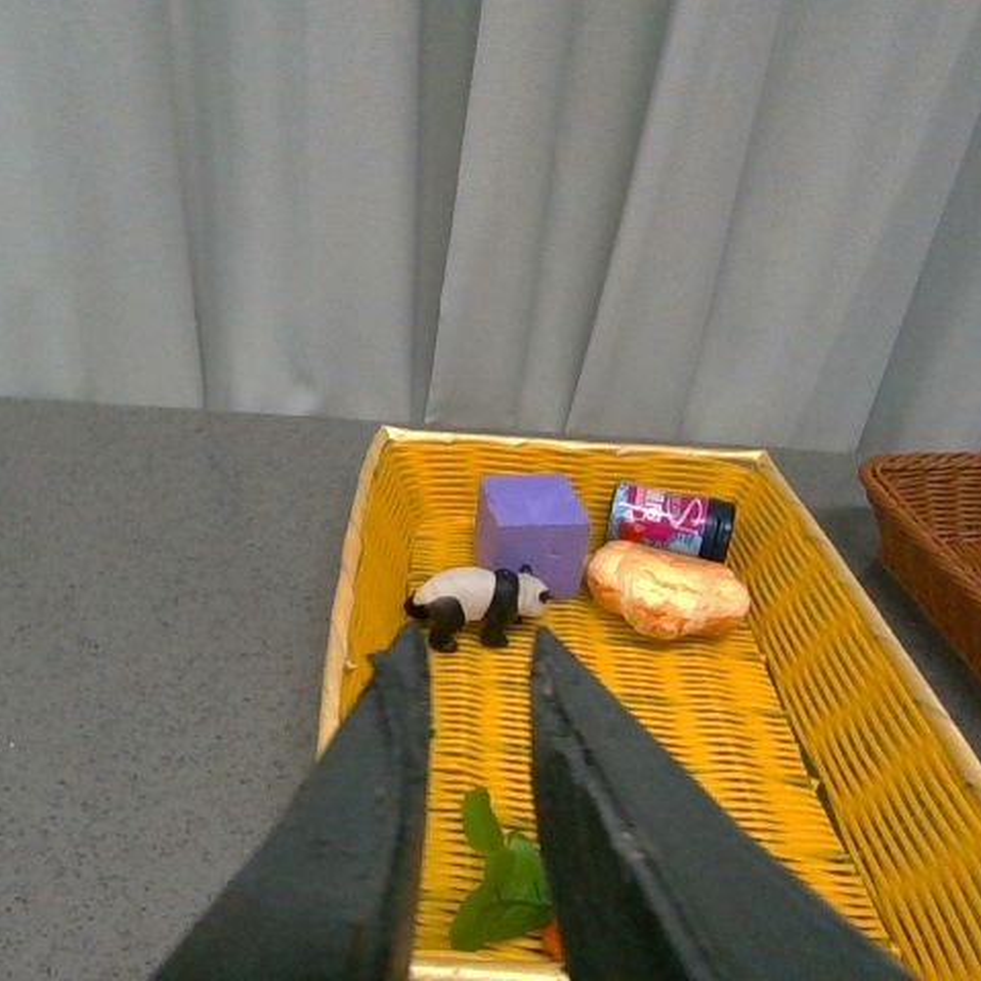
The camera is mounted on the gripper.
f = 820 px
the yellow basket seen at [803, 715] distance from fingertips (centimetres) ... 42.0
